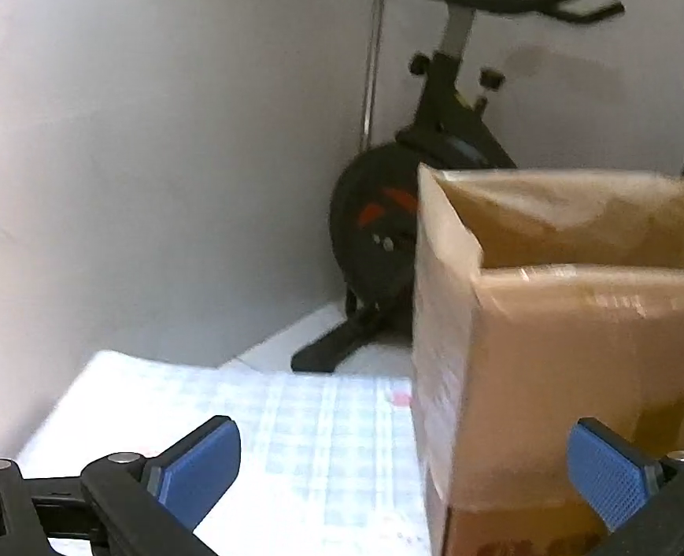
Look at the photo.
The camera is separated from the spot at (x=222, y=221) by 1.32 meters.
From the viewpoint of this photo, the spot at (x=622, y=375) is 0.25 meters away.
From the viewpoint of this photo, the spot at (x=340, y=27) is 1.45 meters away.
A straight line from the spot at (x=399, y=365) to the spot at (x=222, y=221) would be 0.55 meters long.
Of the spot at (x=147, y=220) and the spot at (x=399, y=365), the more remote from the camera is the spot at (x=399, y=365).
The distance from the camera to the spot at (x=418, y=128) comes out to 1.27 meters.
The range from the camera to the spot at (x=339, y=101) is 1.53 meters.
